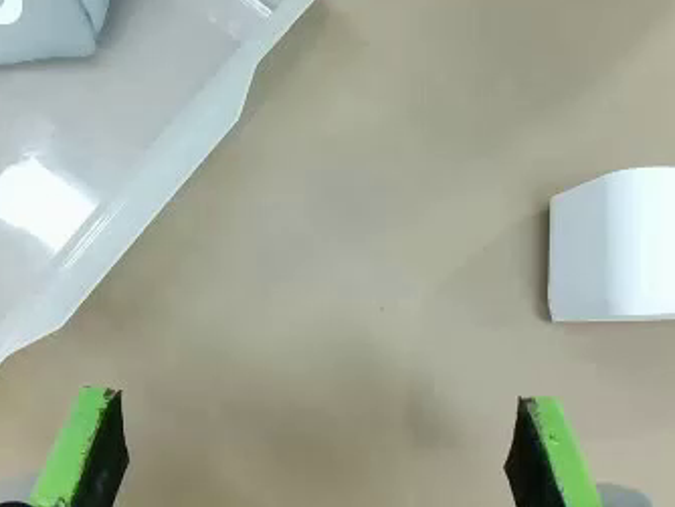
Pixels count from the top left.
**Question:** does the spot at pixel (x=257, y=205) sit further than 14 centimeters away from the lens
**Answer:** Yep.

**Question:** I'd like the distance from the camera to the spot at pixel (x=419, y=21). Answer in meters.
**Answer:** 0.280

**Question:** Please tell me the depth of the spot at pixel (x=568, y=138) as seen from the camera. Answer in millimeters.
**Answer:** 289

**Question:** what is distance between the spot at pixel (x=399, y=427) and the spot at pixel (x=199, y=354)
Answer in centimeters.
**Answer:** 7.8

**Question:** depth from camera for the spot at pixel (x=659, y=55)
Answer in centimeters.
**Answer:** 30.4

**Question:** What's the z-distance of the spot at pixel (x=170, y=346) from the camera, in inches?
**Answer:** 9.9

